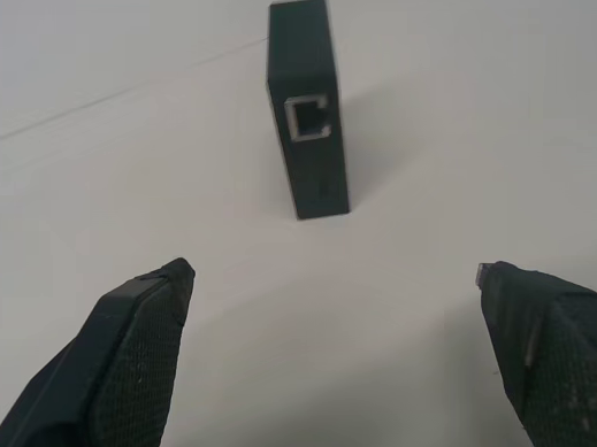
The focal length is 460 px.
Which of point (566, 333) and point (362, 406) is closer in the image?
point (566, 333)

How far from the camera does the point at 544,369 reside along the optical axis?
0.07 metres

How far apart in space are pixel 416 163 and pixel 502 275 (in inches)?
3.31

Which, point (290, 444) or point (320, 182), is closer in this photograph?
point (290, 444)

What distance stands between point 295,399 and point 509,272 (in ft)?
0.17

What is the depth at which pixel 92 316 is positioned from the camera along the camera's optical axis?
71mm

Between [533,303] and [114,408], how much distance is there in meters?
0.07

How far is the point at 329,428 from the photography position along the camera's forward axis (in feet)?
0.32

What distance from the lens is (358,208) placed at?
6.22 inches

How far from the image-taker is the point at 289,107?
130 mm

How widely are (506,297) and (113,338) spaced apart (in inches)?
2.73

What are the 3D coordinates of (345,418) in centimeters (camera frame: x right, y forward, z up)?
(1.0, 9.8, -4.3)

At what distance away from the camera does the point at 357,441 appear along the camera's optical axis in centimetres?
9.3

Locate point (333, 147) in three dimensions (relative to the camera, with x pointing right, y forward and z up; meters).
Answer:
(0.010, 0.139, 0.023)

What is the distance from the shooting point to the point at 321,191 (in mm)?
151

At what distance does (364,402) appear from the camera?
0.330 ft

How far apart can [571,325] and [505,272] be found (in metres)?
0.02

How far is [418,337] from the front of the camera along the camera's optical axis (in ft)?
0.36

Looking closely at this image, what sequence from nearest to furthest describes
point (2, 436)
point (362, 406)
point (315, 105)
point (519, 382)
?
point (2, 436)
point (519, 382)
point (362, 406)
point (315, 105)

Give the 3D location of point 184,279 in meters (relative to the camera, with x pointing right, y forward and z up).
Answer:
(-0.024, 0.097, -0.012)

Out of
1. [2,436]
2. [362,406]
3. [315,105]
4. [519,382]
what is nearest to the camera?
[2,436]

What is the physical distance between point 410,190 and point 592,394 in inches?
4.07

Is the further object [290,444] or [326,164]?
[326,164]
